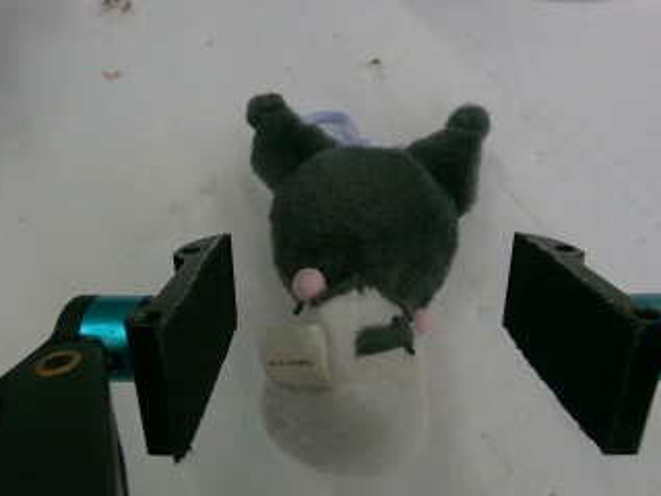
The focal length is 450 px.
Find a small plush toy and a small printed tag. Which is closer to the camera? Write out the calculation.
Small plush toy: at (370, 203), depth ≈ 13.0 cm
Small printed tag: at (292, 346), depth ≈ 11.0 cm
Depths: 11.0 < 13.0
Closer to the camera: small printed tag
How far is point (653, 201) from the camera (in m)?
0.177
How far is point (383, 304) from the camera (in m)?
0.122
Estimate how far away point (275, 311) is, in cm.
17.4
